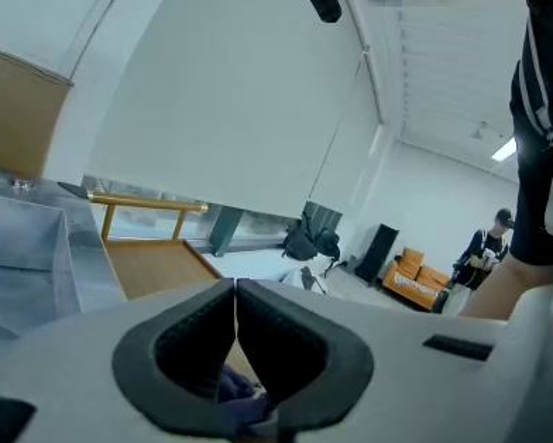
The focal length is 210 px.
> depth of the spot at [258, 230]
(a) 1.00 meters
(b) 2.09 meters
(b)
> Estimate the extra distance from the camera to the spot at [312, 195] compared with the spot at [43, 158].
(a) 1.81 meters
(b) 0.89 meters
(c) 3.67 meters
(a)
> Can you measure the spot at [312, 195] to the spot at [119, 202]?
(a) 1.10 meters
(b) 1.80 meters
(b)
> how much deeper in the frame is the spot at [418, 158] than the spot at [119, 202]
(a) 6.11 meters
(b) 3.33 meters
(b)
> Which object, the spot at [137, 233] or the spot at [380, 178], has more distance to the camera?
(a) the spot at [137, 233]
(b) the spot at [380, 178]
(b)
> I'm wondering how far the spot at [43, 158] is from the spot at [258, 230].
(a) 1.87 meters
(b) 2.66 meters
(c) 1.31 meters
(a)
